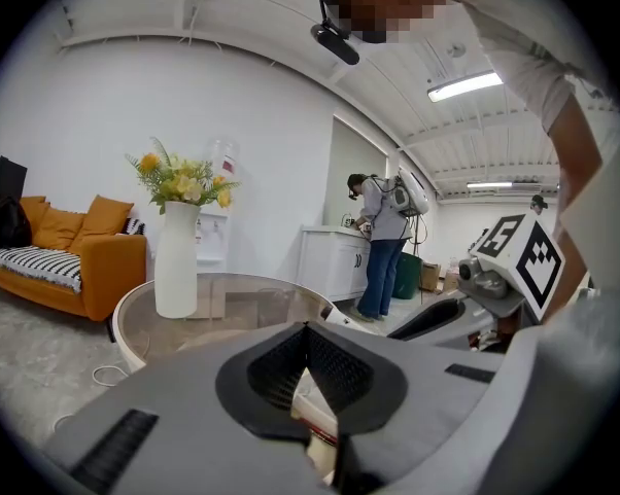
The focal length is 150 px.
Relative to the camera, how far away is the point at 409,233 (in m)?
1.293

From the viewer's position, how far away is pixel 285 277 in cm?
161.6

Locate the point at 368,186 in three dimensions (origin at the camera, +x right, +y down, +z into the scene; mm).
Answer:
(522, -540, 1291)

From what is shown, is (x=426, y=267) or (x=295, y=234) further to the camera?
(x=426, y=267)

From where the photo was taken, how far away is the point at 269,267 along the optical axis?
1.507m

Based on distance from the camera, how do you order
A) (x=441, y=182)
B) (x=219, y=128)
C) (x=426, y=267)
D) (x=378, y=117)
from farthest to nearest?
(x=441, y=182), (x=426, y=267), (x=378, y=117), (x=219, y=128)

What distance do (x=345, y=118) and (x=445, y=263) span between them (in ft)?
15.630

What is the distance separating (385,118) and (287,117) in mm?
1851

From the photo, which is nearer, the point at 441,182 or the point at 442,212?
the point at 441,182

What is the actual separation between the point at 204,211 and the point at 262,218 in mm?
592

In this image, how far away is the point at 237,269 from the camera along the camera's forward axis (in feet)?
4.388

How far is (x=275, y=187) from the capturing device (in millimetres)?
1464

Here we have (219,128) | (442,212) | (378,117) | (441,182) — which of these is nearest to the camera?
(219,128)

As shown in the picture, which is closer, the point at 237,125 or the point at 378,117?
the point at 237,125

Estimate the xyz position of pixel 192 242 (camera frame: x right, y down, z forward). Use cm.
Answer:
(-25.4, -1.0, 28.6)

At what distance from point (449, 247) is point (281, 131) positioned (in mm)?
5295

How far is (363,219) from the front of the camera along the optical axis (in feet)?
4.546

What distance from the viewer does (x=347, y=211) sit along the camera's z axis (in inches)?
82.19

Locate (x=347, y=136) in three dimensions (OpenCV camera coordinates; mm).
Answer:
(583, -1691, 2032)

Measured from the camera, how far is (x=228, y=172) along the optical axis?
38.80 inches

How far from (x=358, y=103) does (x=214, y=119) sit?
1956 mm

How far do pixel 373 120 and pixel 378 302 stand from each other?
8.752 ft

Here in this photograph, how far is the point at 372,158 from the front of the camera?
237.4cm
